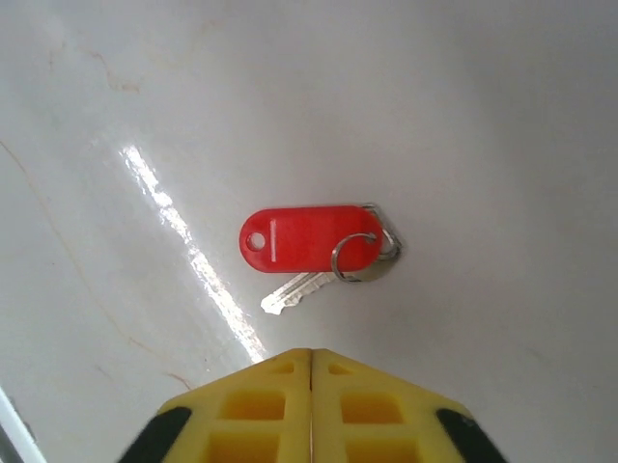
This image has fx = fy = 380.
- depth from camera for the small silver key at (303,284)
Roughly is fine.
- 13 centimeters
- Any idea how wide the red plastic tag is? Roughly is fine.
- 2 centimeters
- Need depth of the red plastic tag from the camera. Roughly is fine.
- 12 centimeters
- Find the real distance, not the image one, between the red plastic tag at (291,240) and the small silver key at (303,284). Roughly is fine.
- 2 centimeters
